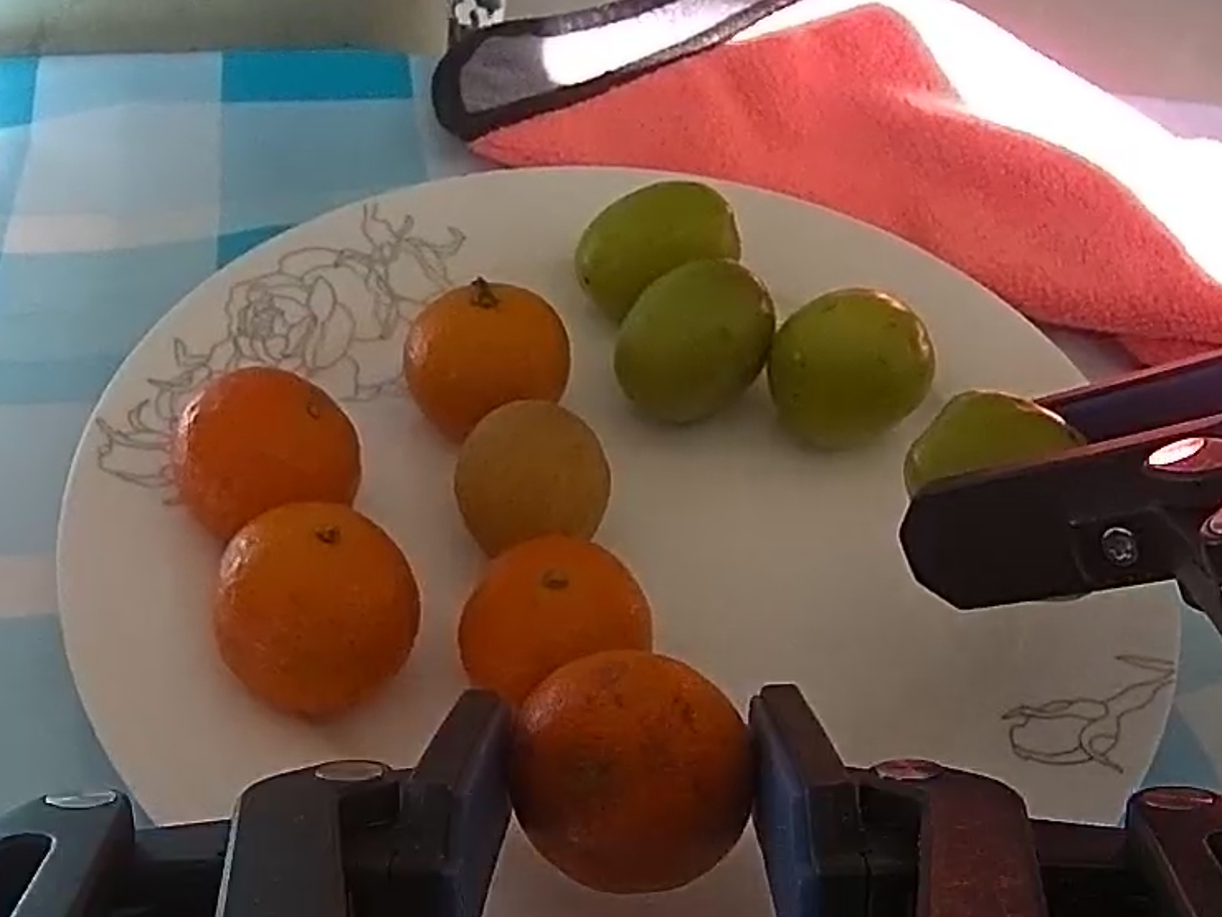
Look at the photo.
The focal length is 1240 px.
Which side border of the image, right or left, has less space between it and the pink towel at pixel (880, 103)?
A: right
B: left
A
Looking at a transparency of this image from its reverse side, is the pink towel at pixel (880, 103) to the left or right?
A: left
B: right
A
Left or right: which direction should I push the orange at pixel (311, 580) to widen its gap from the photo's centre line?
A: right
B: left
B
